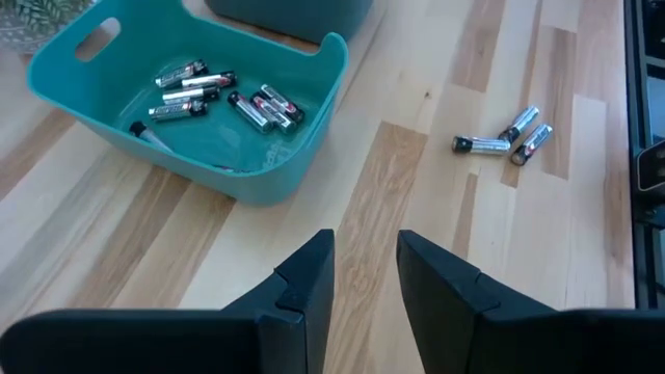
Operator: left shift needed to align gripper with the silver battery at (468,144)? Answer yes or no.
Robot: no
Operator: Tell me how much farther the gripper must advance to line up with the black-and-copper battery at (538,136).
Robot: ~0.209 meters
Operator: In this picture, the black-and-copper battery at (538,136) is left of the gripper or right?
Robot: right
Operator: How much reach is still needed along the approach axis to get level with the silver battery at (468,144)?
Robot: ~0.201 meters
